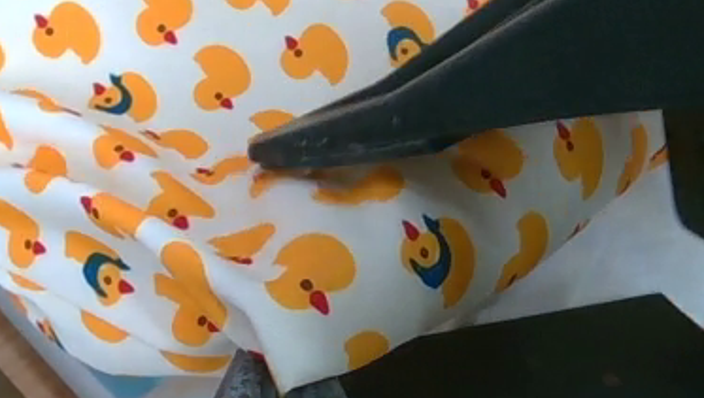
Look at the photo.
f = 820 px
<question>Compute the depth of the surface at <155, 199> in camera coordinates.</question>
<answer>5.7 inches</answer>
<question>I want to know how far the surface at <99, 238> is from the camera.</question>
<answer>5.9 inches</answer>
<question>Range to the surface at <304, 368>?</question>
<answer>4.5 inches</answer>
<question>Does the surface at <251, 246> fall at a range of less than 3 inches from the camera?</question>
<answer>no</answer>
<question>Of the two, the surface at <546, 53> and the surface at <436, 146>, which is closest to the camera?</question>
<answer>the surface at <546, 53></answer>
